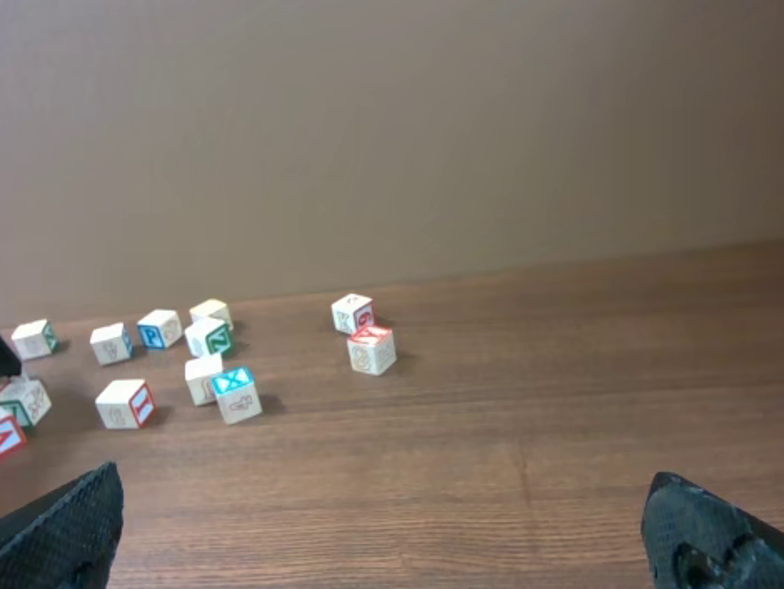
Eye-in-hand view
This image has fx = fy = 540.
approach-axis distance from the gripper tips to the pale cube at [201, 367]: 32 centimeters
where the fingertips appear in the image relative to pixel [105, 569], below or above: above
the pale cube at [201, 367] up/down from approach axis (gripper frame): 17 centimeters down
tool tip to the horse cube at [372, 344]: 36 centimeters
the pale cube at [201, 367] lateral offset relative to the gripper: 16 centimeters left
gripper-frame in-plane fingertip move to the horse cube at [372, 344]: 1 centimeter left / 15 centimeters down
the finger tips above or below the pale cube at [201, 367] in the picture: below
